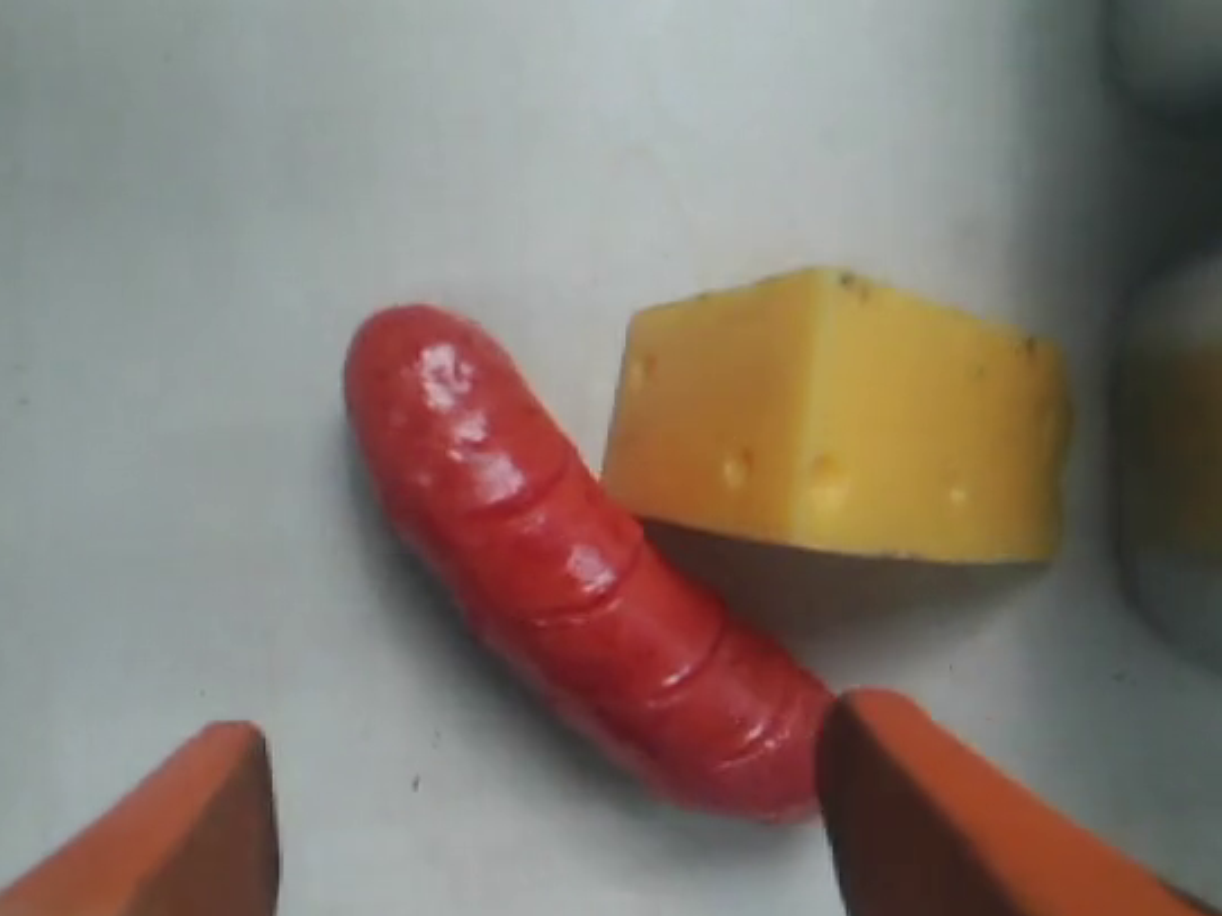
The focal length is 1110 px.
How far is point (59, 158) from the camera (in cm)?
17.1
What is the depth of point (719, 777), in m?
0.151
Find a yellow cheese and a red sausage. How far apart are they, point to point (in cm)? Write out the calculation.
Yellow cheese: pixel (847, 415), depth ≈ 13.9 cm
Red sausage: pixel (565, 595), depth ≈ 14.9 cm
Difference across the image ≈ 4.2 cm
Depth difference = 14.9 − 13.9 = 1.0 cm
Total distance = √(difference across the image² + depth difference²) = √(4.2² + 1.0²) = 4.3 cm
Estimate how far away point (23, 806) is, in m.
0.166
